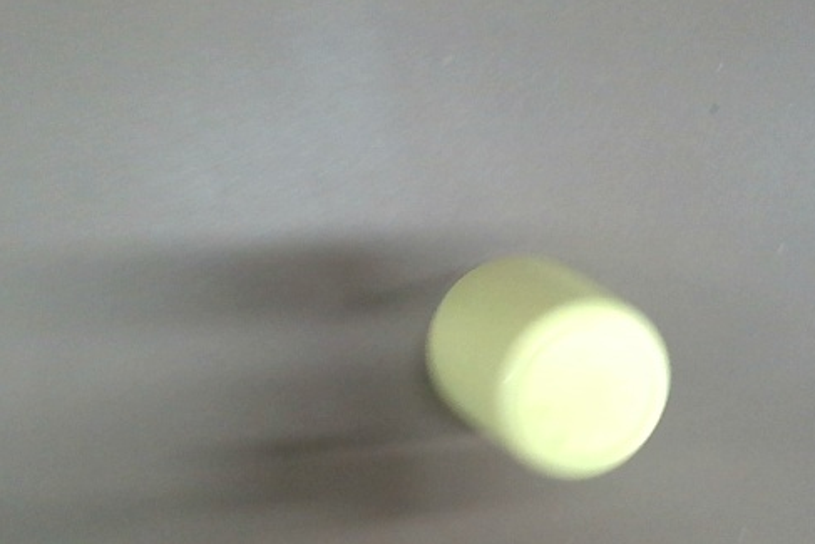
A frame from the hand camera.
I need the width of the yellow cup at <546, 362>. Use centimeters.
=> 6.0 cm
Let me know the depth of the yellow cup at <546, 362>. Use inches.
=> 7.7 in
